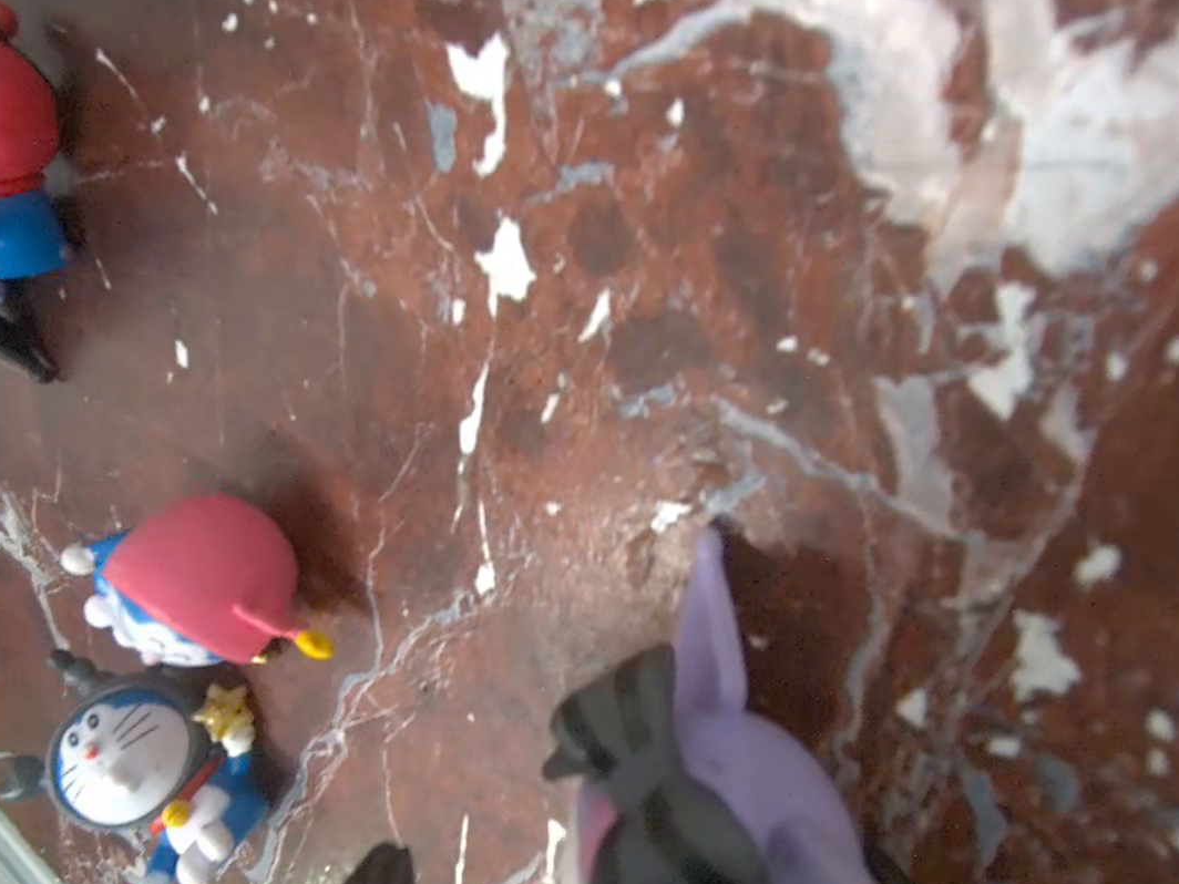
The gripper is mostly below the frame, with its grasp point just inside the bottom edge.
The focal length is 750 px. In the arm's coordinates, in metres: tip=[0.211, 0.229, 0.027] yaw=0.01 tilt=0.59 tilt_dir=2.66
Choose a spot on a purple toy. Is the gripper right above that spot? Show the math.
Purple toy: pixel (741, 853)
Where the gripper would land: (674, 793)
Gap right in the picture ≈ 0.021 m
Gap up in the picture ≈ 0.020 m (as if seen from straight overhead; perspective puts the point's pixel below the landing spot)
Picture right, in the arm's axes = (cos(yaw), sin(yaw)) = (cos(0.01), sin(0.01)) = (1.000, 0.010)
Picture up, in the arm's axes = (-sin(yaw), cos(yaw)) = (-0.010, 1.000)
Move = gap right × picture right + gap up × picture up = 0.021 × (1.000, 0.010) + 0.020 × (-0.010, 1.000) = (0.021, 0.020) m
Target = tip + move = (0.211, 0.229) + (0.021, 0.020) = (0.232, 0.249) m
Length of the move = √(0.021² + 0.020²) = 0.029 m
Lined up (within 0.02 m)? 0.029 ≥ 0.02, so no
